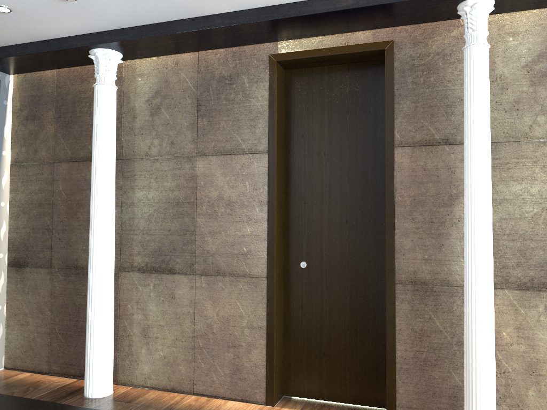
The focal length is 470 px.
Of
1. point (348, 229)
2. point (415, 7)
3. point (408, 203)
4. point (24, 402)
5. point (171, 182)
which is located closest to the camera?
point (24, 402)

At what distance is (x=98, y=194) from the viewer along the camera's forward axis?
396 cm

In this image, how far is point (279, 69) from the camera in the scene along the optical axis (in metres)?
3.89

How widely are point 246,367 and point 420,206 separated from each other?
186 centimetres

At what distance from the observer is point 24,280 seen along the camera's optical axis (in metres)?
4.58

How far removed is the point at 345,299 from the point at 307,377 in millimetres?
718

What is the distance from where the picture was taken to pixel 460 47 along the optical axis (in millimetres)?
3379

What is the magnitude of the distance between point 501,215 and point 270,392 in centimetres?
217

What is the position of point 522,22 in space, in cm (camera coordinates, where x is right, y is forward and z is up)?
(171, 325, 126)

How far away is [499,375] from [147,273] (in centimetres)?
284

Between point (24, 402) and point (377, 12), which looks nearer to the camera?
point (24, 402)

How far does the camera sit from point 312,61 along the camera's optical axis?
382cm

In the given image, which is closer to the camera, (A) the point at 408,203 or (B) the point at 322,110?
(A) the point at 408,203

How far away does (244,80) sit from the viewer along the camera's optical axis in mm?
3912

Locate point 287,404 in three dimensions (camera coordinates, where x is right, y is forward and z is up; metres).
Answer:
(0.11, 3.77, -1.59)

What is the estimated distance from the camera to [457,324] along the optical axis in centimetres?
331

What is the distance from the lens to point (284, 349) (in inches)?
155

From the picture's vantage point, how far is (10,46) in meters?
4.19

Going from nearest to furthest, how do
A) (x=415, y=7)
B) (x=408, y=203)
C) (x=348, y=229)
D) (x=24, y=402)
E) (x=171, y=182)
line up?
(x=24, y=402) → (x=415, y=7) → (x=408, y=203) → (x=348, y=229) → (x=171, y=182)

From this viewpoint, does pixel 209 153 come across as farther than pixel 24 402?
Yes

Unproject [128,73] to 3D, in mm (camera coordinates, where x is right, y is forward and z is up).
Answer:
(-1312, 4286, 1187)

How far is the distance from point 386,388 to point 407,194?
1.42 meters

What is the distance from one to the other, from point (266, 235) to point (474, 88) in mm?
1836
